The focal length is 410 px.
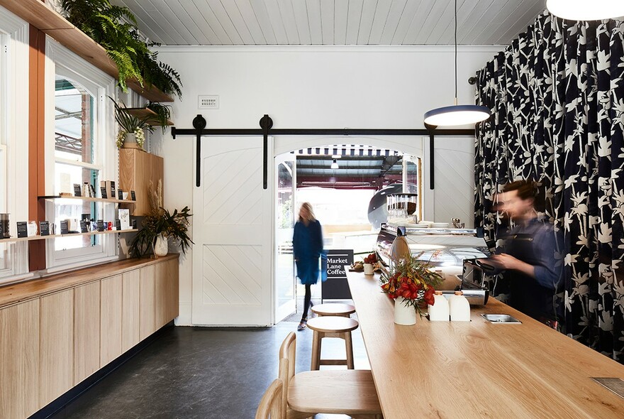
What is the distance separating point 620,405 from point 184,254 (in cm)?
470

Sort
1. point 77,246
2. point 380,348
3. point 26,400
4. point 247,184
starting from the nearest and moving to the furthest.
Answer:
1. point 380,348
2. point 26,400
3. point 77,246
4. point 247,184

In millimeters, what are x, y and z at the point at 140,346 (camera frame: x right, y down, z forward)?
(-1796, 1433, 4316)

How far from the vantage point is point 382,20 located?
4.53 m

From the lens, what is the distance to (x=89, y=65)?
3.84m

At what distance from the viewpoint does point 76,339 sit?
3.02 m

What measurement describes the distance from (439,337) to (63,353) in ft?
8.33

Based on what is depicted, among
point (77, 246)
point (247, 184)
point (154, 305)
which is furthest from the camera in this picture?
point (247, 184)

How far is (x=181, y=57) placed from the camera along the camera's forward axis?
523 centimetres

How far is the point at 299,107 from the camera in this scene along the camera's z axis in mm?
5203

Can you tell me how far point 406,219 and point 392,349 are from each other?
5.70ft

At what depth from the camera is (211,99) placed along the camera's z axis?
522cm

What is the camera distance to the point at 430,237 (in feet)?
9.13

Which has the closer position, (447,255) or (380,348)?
(380,348)

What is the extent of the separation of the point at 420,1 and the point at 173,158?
3.37m

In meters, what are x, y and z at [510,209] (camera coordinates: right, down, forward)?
(1.53, 0.00, 3.19)

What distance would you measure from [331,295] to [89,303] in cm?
420

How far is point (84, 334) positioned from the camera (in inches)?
123

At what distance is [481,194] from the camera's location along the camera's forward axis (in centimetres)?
489

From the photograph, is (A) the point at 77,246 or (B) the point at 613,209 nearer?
(B) the point at 613,209

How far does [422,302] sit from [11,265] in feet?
9.24

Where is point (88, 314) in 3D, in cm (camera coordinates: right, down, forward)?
(-171, 81, 316)

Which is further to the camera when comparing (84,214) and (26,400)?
(84,214)
